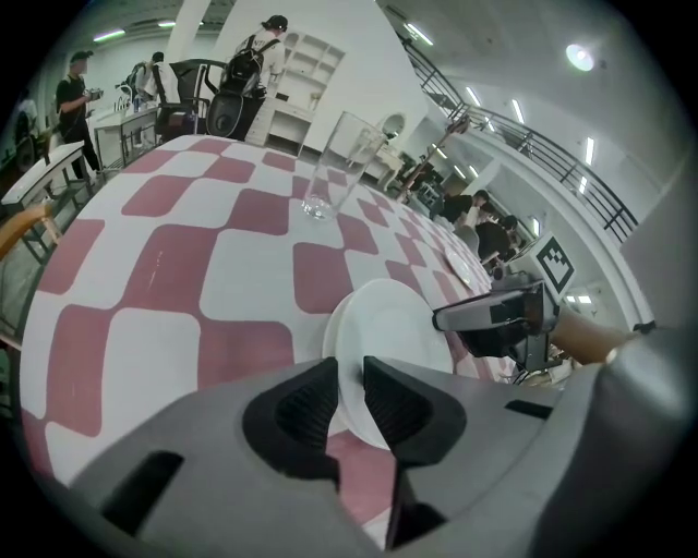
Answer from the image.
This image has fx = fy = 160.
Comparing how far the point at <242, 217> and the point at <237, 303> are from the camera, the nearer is the point at <237, 303>.
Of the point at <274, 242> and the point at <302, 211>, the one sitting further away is the point at <302, 211>.
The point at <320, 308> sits 14.3 cm from the camera.
